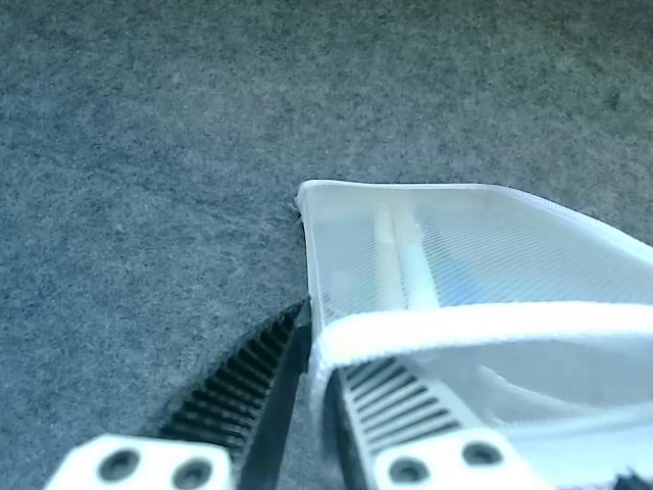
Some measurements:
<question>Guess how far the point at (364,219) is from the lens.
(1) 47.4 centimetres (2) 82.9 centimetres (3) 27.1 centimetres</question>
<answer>3</answer>
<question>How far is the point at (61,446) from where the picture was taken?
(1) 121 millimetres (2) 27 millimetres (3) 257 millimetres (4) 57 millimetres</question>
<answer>3</answer>
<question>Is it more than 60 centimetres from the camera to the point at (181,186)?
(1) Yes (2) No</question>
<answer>2</answer>
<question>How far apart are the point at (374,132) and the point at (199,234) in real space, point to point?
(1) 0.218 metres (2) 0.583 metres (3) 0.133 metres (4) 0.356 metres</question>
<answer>3</answer>
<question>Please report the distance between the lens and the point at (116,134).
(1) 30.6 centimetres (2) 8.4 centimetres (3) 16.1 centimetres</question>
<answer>1</answer>
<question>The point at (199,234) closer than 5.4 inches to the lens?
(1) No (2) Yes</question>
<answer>1</answer>
